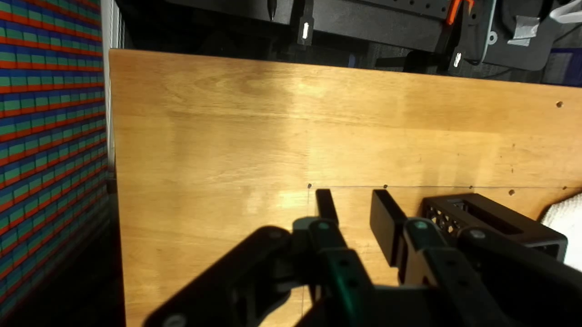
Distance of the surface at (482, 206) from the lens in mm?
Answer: 412 millimetres
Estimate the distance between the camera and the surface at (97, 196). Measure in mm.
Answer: 953 millimetres
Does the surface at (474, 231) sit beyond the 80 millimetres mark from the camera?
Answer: yes
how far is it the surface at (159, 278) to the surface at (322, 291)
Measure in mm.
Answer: 369 millimetres
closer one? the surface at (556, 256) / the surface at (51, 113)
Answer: the surface at (556, 256)
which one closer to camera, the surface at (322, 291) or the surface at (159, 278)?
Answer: the surface at (322, 291)
